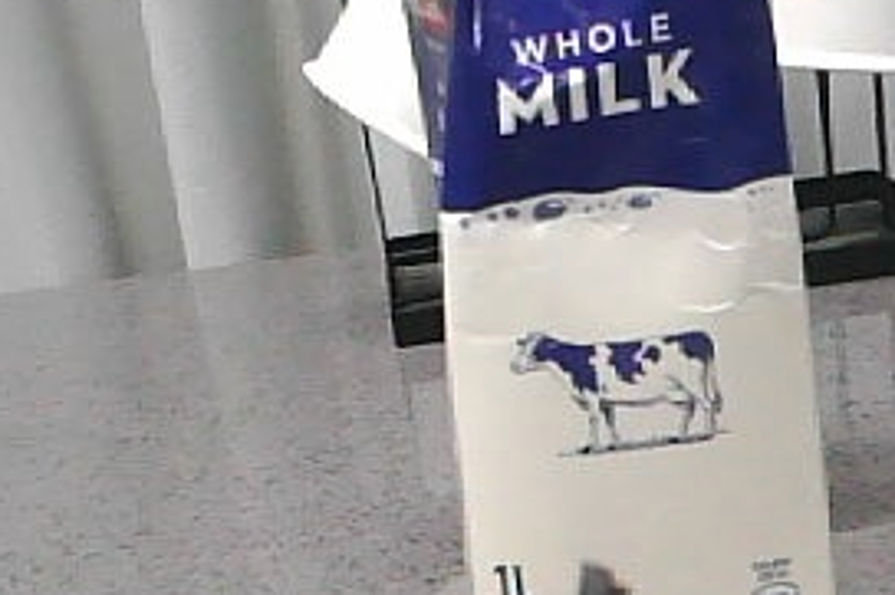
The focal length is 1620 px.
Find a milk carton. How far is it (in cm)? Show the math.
Position in the image: (613, 195)
Endpoints: (439, 204), (786, 169)
Span in pixels = √((786 − 439)² + (204 − 169)²) = 349 px
Actual span ≈ 6.5 cm
Depth = focal length × actual span ÷ span in pixels = 1620 × 6.5 ÷ 349 = 30.2 cm
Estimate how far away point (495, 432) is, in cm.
31.6
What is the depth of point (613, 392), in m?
0.313
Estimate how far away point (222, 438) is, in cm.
54.1
